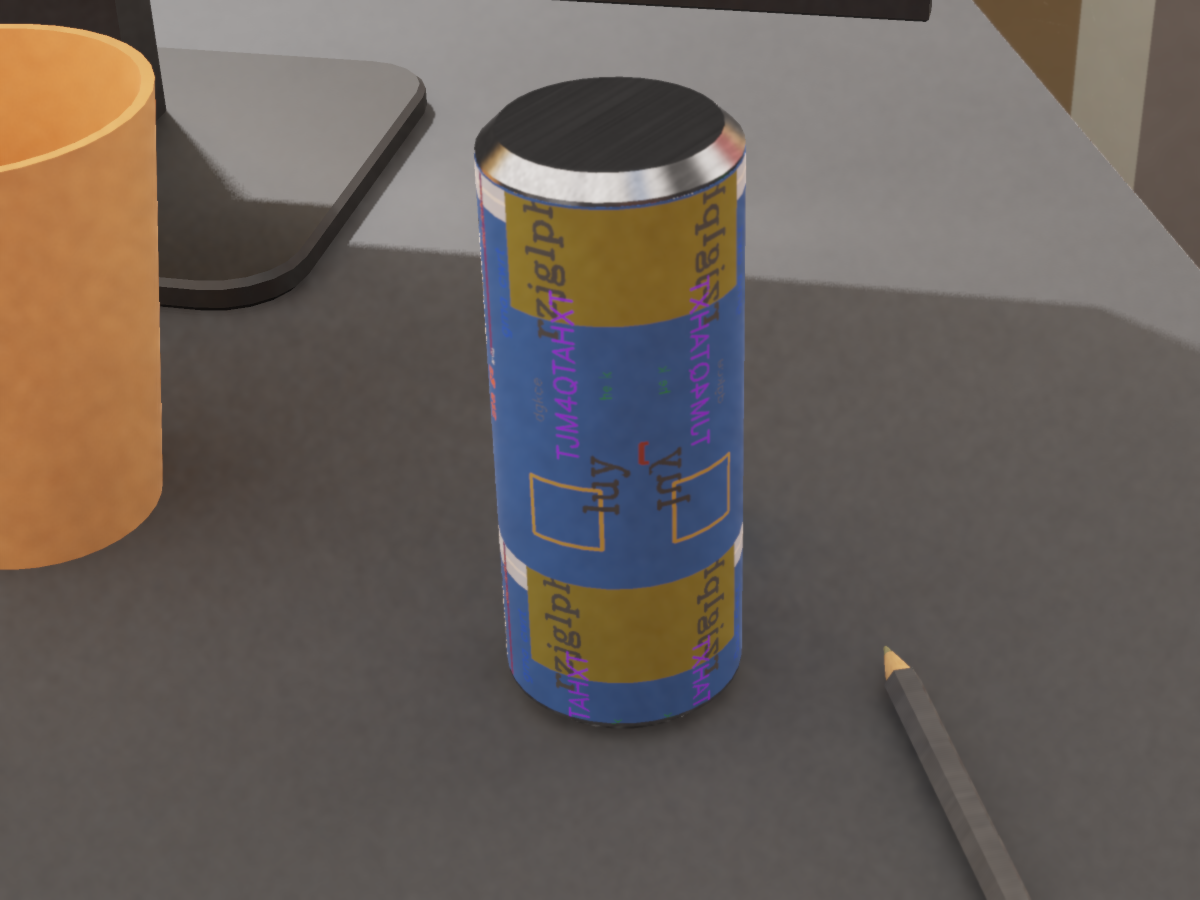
As for the spot at pixel (x=66, y=97) and the spot at pixel (x=378, y=788), the farther away is the spot at pixel (x=66, y=97).
Comparing the can seen at (x=617, y=392) with the spot at pixel (x=93, y=16), the nearer to the camera is the can seen at (x=617, y=392).
The spot at pixel (x=358, y=793) has a depth from the camera of 45.6 centimeters.
The distance from the camera to the spot at pixel (x=246, y=568) is 52.5 centimeters.
The depth of the spot at pixel (x=704, y=325) is 41.9 centimeters.
From the spot at pixel (x=704, y=325) to the can seen at (x=617, y=392) it is 2.1 centimeters.
The spot at pixel (x=537, y=94) and the spot at pixel (x=378, y=788) sit about 15.0 centimeters from each other.
From the lens, the spot at pixel (x=537, y=94) is about 42.9 centimeters away.
